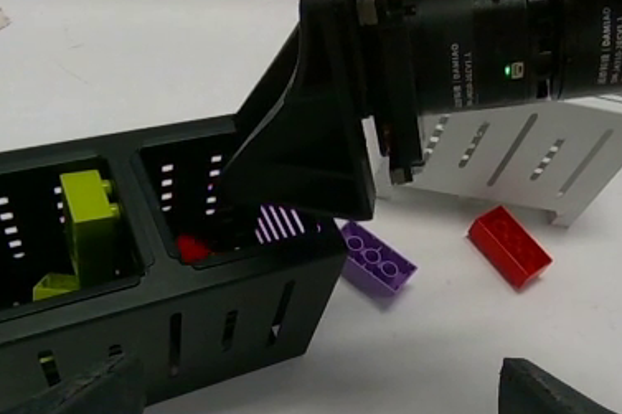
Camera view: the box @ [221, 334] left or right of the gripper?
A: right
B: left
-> B: left
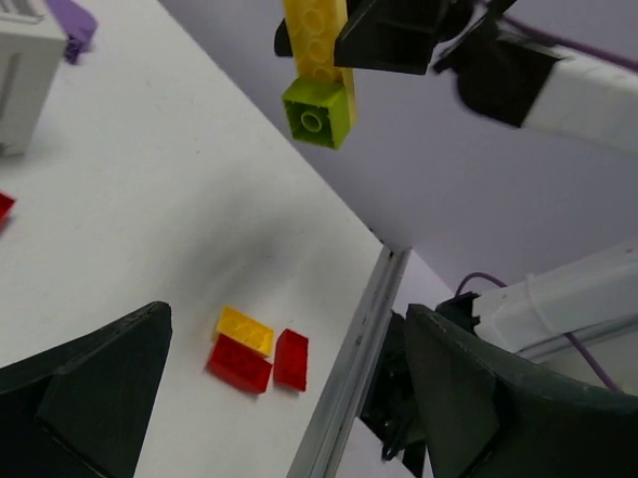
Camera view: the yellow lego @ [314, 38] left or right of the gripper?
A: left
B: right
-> B: right
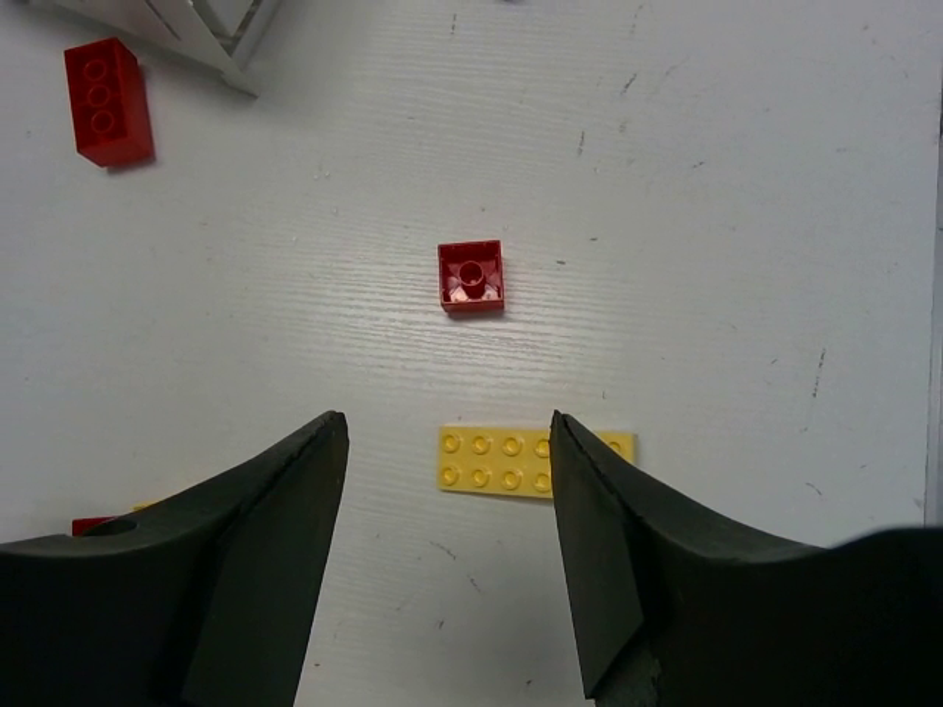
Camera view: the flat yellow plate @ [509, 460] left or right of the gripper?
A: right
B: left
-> A: right
